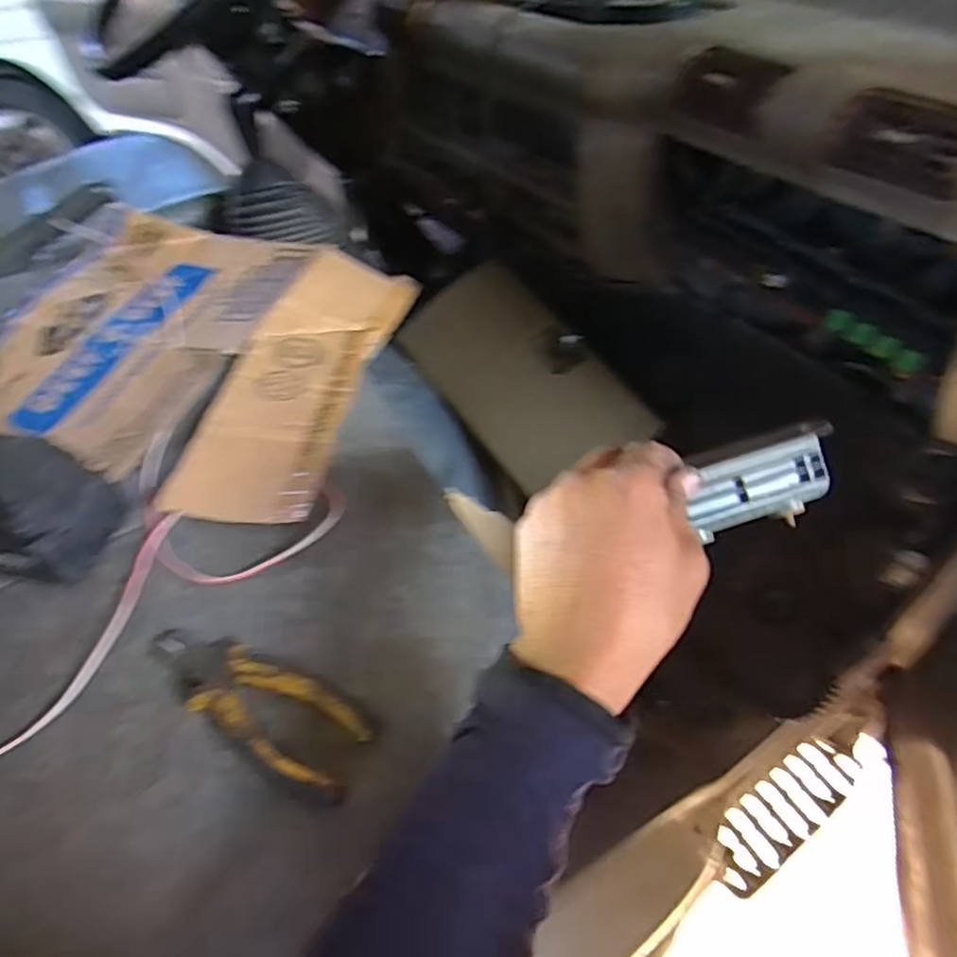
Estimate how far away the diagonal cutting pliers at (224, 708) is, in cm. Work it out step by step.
Edge pixels: (158, 633), (362, 746)
Actual size across the line of sight ≈ 13.9 cm
Size in the image = √((362 - 158)² + (746 - 633)²) = 233 px
Focal length ≈ 620 px
Depth = focal length · actual size / size in the image = 620 · 13.9 / 233 = 37.0 cm
